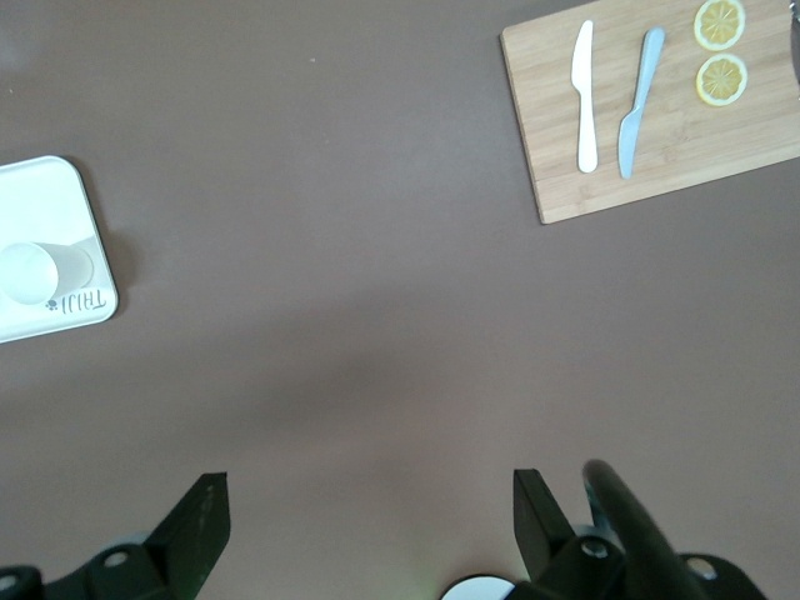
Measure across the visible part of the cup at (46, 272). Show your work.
Actual size: about 6.9 cm
Edges: (46, 244), (46, 301)
Size in pixels = 301 - 244 = 57 px
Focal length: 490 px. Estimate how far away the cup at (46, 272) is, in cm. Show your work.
Depth = focal length * actual size / size in pixels = 490 * 6.9 / 57 = 59.3 cm
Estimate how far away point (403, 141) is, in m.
0.611
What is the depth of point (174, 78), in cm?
60.3
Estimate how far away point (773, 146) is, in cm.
59.7
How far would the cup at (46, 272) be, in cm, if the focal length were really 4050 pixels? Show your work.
Depth = focal length * actual size / size in pixels = 4050 * 6.9 / 57 = 490.3 cm
